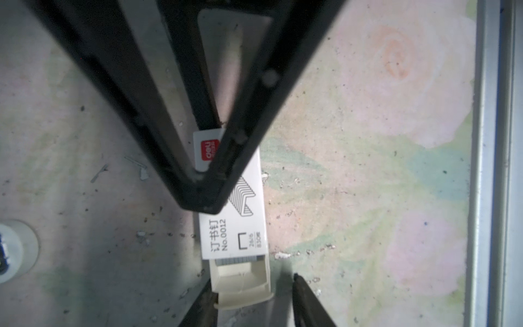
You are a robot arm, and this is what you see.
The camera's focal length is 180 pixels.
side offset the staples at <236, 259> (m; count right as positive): -0.007
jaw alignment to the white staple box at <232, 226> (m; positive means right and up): -0.009, +0.034
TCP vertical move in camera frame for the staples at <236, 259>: up
